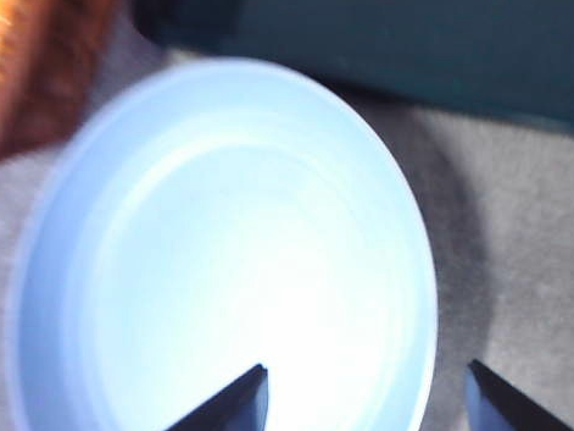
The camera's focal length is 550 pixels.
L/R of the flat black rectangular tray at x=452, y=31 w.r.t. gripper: Right
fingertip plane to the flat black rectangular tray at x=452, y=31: 0.118 metres
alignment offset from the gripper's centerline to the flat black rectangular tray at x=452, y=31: Right: 0.032 metres, up: 0.073 metres
